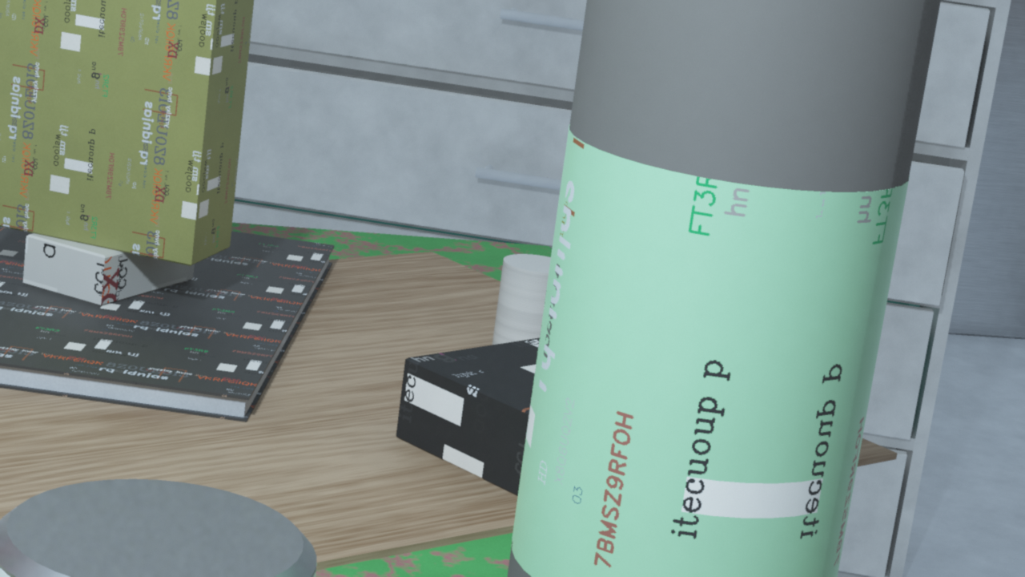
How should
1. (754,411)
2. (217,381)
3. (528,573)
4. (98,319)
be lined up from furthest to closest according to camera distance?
(98,319)
(217,381)
(528,573)
(754,411)

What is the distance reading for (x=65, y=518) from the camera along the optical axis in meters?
0.567

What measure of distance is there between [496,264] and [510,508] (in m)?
0.335

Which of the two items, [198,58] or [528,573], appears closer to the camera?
[528,573]

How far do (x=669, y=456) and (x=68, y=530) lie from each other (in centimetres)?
15.8

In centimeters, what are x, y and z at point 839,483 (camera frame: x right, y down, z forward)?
(8.4, 5.0, 55.2)

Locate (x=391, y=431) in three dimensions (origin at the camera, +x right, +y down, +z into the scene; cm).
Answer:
(-4.3, 5.1, 77.5)

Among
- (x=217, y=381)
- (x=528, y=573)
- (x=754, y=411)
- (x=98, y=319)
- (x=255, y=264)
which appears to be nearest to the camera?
(x=754, y=411)

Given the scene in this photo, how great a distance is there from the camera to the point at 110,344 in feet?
2.624

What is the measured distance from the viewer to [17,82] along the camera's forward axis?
0.845 m

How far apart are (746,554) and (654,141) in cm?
10.7

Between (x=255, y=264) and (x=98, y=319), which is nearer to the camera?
(x=98, y=319)

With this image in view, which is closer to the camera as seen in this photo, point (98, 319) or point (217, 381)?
point (217, 381)

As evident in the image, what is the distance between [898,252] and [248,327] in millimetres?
1496

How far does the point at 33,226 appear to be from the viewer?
33.73 inches

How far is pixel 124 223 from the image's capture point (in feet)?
2.772

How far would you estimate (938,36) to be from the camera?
7.323 feet

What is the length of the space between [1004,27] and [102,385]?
64.37 inches

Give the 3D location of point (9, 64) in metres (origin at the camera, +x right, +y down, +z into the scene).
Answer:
(-0.197, -0.088, 0.845)

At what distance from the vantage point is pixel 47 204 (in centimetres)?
85.3

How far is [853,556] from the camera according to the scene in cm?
237.9

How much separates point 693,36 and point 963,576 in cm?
204.5

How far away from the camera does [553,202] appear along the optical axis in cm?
228.3
